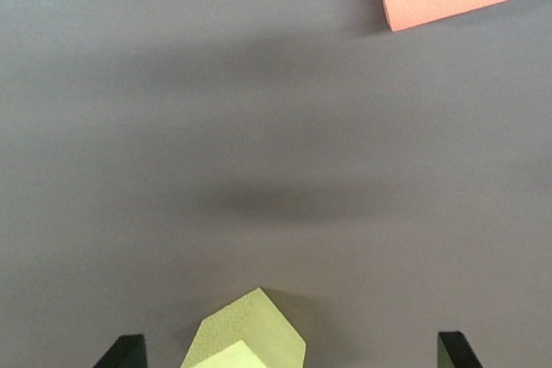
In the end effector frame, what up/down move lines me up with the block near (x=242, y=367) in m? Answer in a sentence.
Looking through the wrist camera, the vertical separation between the gripper's forward line and the block near (x=242, y=367) is 0.101m down.
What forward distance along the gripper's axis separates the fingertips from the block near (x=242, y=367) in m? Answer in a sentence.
To be level with the block near (x=242, y=367), the gripper must still advance 0.160m.
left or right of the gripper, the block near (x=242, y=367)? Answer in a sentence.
Horizontally, the block near (x=242, y=367) is offset from the gripper to the left.
